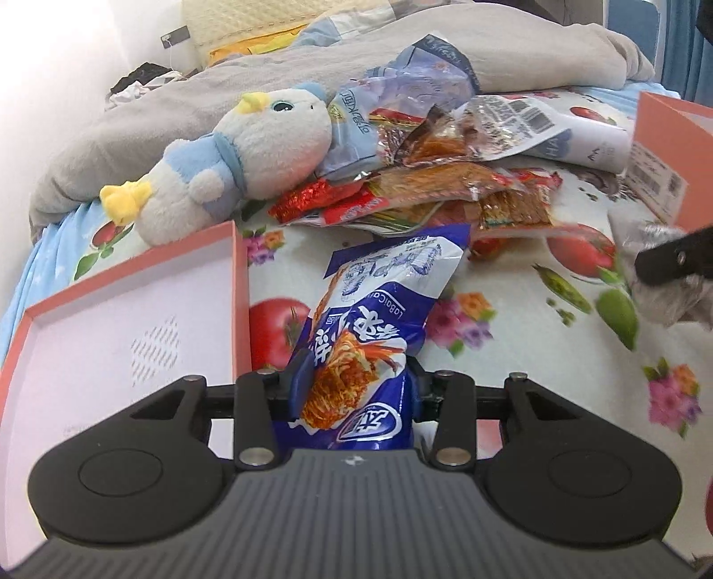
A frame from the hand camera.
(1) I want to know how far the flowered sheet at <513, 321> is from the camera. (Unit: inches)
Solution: 7.8 in.
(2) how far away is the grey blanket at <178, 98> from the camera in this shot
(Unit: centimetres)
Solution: 46.0 cm.
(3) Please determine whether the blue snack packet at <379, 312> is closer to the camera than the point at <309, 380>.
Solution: No.
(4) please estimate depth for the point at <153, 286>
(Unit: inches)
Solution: 10.8 in.
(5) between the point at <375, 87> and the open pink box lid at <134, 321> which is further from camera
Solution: The point at <375, 87>.
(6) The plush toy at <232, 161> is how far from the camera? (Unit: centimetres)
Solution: 27.3 cm.
